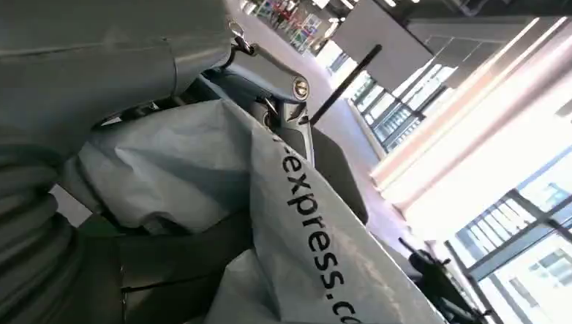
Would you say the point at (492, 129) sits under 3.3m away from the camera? Yes.
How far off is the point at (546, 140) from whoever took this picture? About 1.29m.
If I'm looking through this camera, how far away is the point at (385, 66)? Depth: 0.69m.
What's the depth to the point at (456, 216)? Its depth is about 1.41m.
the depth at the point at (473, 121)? About 1.33m.
